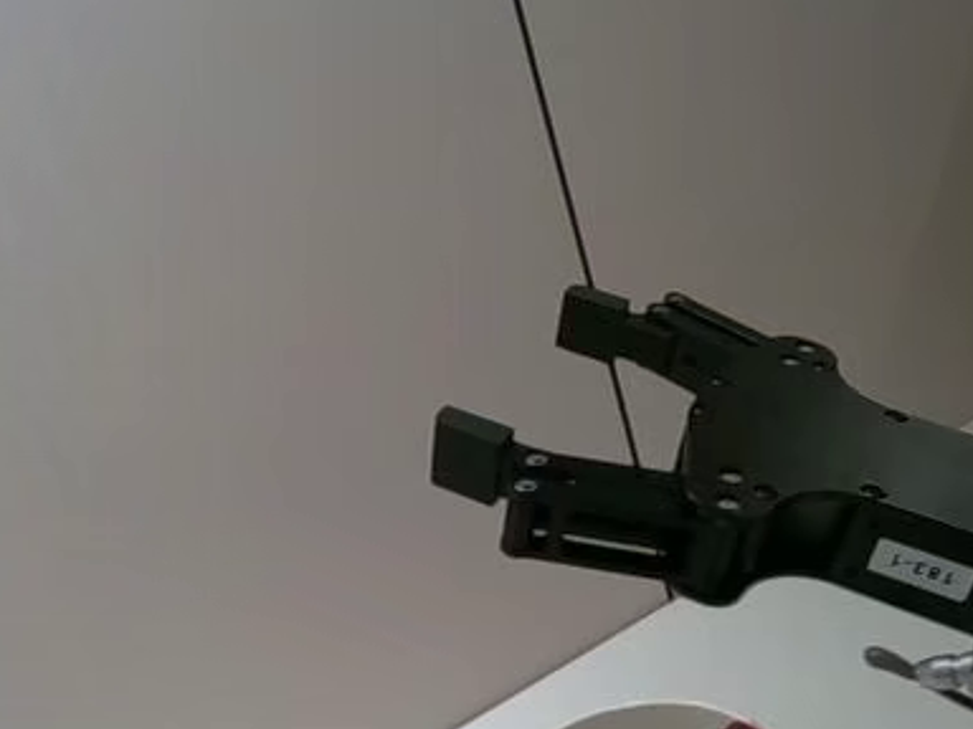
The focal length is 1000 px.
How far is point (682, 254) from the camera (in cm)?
58.0
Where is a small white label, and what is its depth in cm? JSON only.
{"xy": [923, 573], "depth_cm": 21.7}
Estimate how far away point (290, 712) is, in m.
0.489
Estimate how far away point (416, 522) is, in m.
0.515
